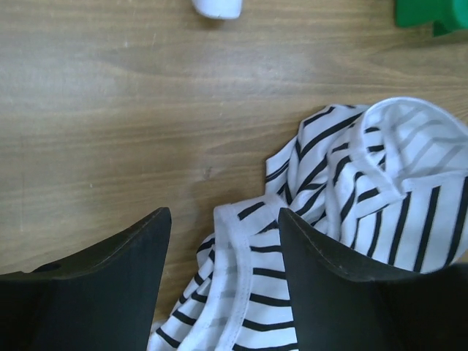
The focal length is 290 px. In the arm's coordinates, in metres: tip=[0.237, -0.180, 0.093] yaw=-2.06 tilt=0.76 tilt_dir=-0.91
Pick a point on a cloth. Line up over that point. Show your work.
Cloth: pixel (374, 175)
Going straight down, the gripper lands at: (190, 184)
Gap right in the image ≈ 0.121 m
Gap up in the image ≈ 0.010 m
Image right, in the arm's axes = (cos(yaw), sin(yaw)) = (cos(-2.06), sin(-2.06)) = (-0.470, -0.883)
Image up, in the arm's axes = (-sin(yaw), cos(yaw)) = (0.883, -0.470)
Move = gap right × image right + gap up × image up = 0.121 × (-0.470, -0.883) + 0.010 × (0.883, -0.470) = (-0.048, -0.112) m
Target = tip + move = (0.237, -0.180) + (-0.048, -0.112) = (0.189, -0.292) m
Length of the move = √((-0.048)² + (-0.112)²) = 0.122 m
Lined up before the move (within 0.02 m)? 0.122 ≥ 0.02, so no
